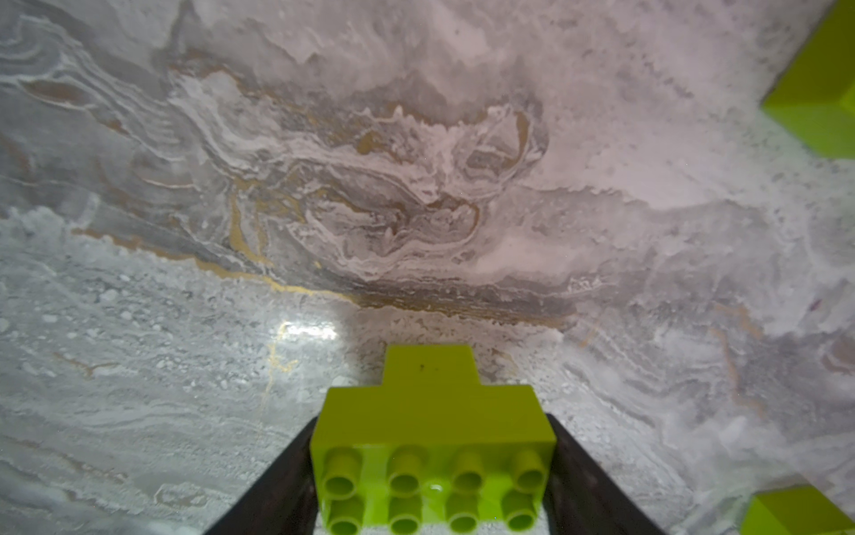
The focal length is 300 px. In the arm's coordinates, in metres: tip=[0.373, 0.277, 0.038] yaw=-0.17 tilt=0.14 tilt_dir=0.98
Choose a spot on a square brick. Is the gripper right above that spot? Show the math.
Square brick: at (429, 366)
Going straight down, the gripper lands at: (429, 433)
Gap right in the image ≈ 0.001 m
Gap up in the image ≈ 0.013 m
Image right, in the arm's axes = (cos(yaw), sin(yaw)) = (cos(-0.17), sin(-0.17)) = (0.986, -0.169)
Image up, in the arm's axes = (-sin(yaw), cos(yaw)) = (0.169, 0.986)
Move = gap right * image right + gap up * image up = 0.001 * (0.986, -0.169) + 0.013 * (0.169, 0.986) = (0.003, 0.013) m
Target = tip + move = (0.373, 0.277) + (0.003, 0.013) = (0.376, 0.290) m
Distance to move = sqrt(0.003^2 + 0.013^2) = 0.013 m
Lined up (within 0.02 m)? 0.013 < 0.02, so yes
